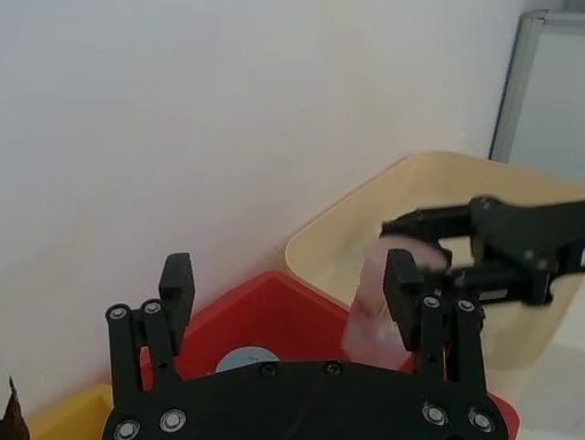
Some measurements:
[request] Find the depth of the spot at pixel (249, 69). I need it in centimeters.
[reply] 36.1 centimeters
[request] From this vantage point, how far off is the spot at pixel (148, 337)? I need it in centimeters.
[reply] 14.0 centimeters
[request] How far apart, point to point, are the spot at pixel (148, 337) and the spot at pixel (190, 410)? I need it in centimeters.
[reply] 4.4 centimeters
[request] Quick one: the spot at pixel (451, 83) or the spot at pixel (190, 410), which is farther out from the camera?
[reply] The spot at pixel (451, 83)
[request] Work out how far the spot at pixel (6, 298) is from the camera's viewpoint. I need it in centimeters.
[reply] 26.5 centimeters
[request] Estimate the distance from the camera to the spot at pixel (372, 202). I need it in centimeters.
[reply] 61.2 centimeters
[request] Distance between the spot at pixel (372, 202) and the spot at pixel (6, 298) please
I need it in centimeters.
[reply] 45.2 centimeters
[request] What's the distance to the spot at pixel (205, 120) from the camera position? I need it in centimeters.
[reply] 34.5 centimeters
